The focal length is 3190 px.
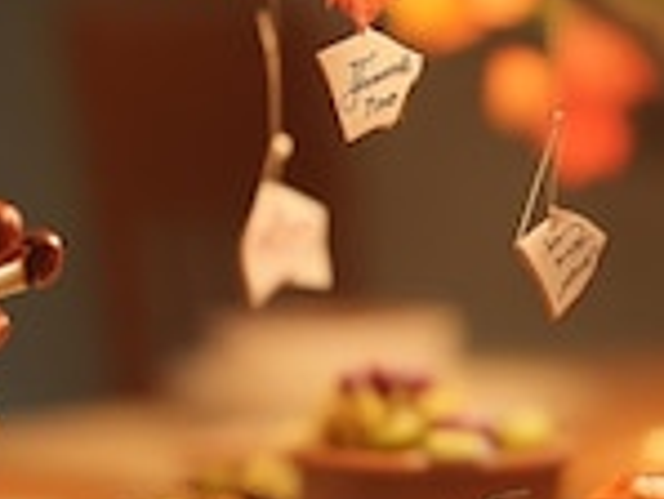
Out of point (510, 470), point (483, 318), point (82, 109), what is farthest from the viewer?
point (483, 318)

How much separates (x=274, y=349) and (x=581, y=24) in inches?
12.7

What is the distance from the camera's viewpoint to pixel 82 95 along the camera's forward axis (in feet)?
9.47

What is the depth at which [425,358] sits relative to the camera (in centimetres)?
209

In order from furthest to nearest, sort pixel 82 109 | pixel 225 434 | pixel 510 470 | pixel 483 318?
1. pixel 483 318
2. pixel 82 109
3. pixel 225 434
4. pixel 510 470

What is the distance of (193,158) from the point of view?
2.95m

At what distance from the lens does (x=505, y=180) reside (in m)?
4.72

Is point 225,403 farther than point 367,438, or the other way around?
point 225,403

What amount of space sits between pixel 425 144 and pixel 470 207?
4.5 inches

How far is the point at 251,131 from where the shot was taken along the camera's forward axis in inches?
117

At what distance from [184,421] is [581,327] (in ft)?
9.38

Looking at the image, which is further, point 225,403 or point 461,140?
point 461,140

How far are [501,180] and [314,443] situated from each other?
3167 mm

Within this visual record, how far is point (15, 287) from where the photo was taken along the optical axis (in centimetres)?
134

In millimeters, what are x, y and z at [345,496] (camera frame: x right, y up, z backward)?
(6, -118, -1517)

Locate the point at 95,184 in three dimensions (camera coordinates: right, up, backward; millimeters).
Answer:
(-213, 58, -2882)

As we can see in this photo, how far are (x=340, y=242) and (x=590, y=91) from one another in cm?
84

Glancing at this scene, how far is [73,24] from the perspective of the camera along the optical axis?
2.88 metres

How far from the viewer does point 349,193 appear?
9.85ft

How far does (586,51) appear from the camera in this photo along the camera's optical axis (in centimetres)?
216

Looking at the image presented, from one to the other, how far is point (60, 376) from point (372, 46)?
318 centimetres

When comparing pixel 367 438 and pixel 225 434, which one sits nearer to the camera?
pixel 367 438

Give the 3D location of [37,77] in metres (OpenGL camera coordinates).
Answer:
(-0.41, 0.24, -4.50)
